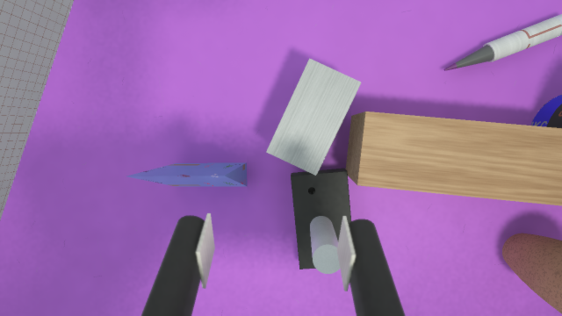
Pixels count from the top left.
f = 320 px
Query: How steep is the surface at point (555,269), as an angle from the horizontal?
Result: approx. 89 deg
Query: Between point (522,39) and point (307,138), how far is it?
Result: approx. 18.1 cm
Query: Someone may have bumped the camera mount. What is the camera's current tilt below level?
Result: approx. 84 deg
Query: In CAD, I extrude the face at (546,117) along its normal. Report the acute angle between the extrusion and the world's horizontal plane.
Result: approx. 0 deg
